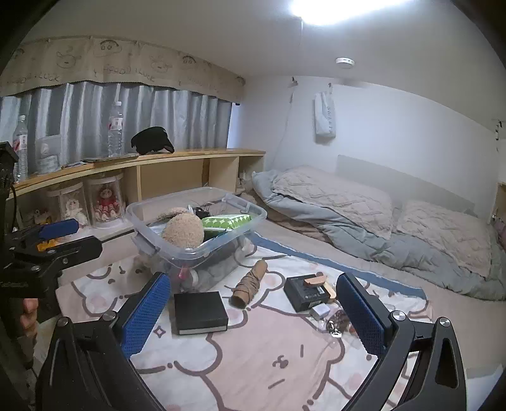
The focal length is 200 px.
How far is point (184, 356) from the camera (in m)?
0.301
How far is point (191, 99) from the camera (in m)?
1.058
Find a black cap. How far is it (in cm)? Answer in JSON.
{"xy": [151, 140], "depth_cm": 69.7}
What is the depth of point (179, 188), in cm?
116.5
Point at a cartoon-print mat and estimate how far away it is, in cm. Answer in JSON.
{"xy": [268, 348], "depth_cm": 35.2}
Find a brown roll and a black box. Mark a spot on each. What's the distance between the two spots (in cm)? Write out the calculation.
Brown roll: pixel (250, 283), depth ≈ 51.1 cm
Black box: pixel (200, 311), depth ≈ 37.9 cm
Difference in the image plane ≈ 11.0 cm
Depth difference = 51.1 − 37.9 = 13.2 cm
Distance = √(difference in the image plane² + depth difference²) = √(11.0² + 13.2²) = 17.2 cm
